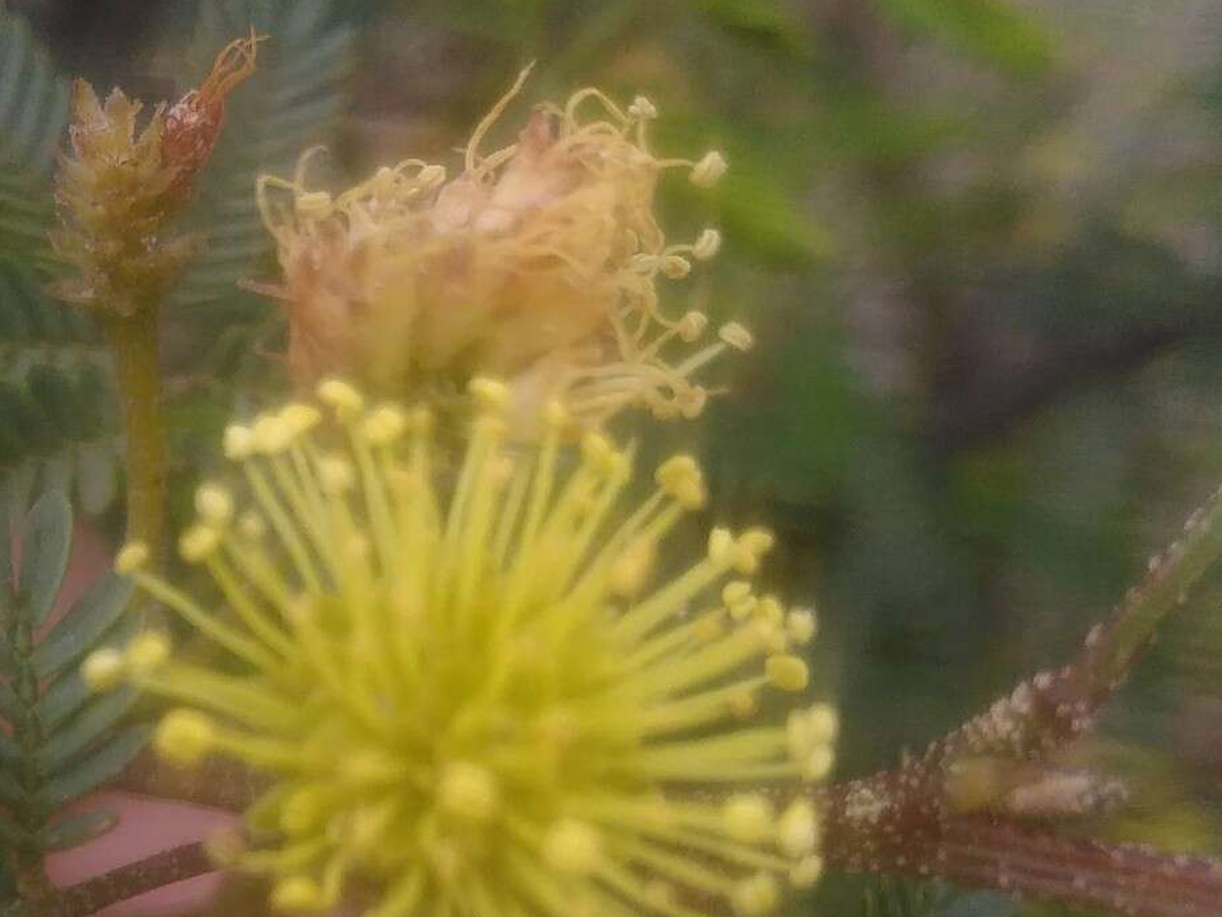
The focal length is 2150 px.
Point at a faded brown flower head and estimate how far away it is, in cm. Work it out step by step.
Position in the image: (501, 269)
Edges: (286, 269), (711, 252)
Span in pixels = √((711 - 286)² + (269 - 252)²) = 425 px
True span ≈ 1.4 cm
Depth = focal length · true span / span in pixels = 2150 · 1.4 / 425 = 7.1 cm
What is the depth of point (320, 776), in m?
0.063
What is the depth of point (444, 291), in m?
0.071
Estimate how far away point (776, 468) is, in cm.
11.2
